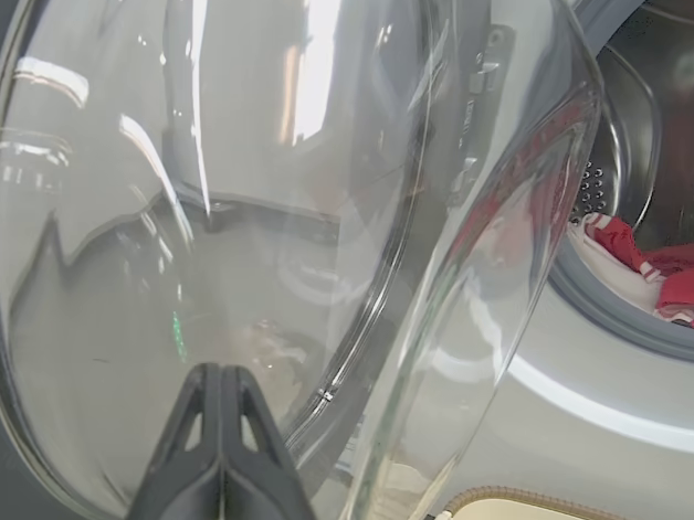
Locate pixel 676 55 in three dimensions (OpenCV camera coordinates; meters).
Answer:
(0.357, -0.222, 0.700)

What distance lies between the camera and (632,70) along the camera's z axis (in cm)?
71.8

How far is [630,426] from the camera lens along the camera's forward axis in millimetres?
506

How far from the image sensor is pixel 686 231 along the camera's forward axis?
2.524 ft

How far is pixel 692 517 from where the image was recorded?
0.52 m

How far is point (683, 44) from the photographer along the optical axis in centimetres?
69.4

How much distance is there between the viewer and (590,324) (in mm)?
496

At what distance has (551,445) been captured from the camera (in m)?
0.53

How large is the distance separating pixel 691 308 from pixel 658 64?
1.131 feet

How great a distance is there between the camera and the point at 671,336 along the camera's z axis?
47.9cm

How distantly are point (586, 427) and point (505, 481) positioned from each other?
104mm

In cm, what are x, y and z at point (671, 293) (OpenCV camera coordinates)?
(26.0, 3.0, 49.8)

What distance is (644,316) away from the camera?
484 mm

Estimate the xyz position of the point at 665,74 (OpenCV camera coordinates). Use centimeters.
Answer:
(35.2, -20.5, 71.1)
